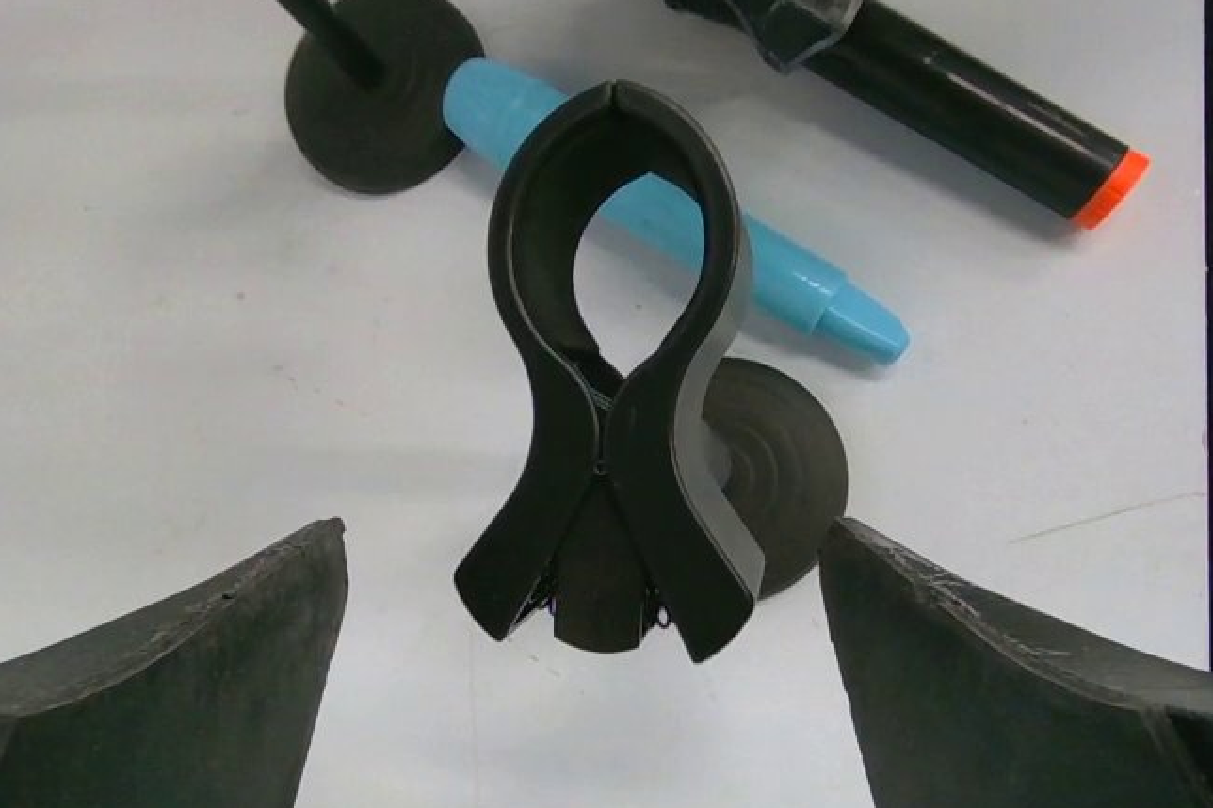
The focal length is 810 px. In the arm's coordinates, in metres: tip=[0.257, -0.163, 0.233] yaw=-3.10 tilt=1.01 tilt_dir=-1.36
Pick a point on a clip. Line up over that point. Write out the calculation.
Clip: pixel (686, 454)
Where the gripper would land: (581, 545)
Gap right in the picture ~ 0.021 m
Gap up in the picture ~ 0.016 m
Picture right, in the arm's axes = (cos(yaw), sin(yaw)) = (cos(-3.10), sin(-3.10)) = (-0.999, -0.042)
Picture up, in the arm's axes = (-sin(yaw), cos(yaw)) = (0.042, -0.999)
Move = gap right * picture right + gap up * picture up = 0.021 * (-0.999, -0.042) + 0.016 * (0.042, -0.999) = (-0.020, -0.017) m
Goal = tip + move = (0.257, -0.163) + (-0.020, -0.017) = (0.237, -0.180) m
Length of the move = sqrt((-0.020)**2 + (-0.017)**2) = 0.026 m
Lined up already (within 0.02 m)? 0.026 >= 0.02, so no
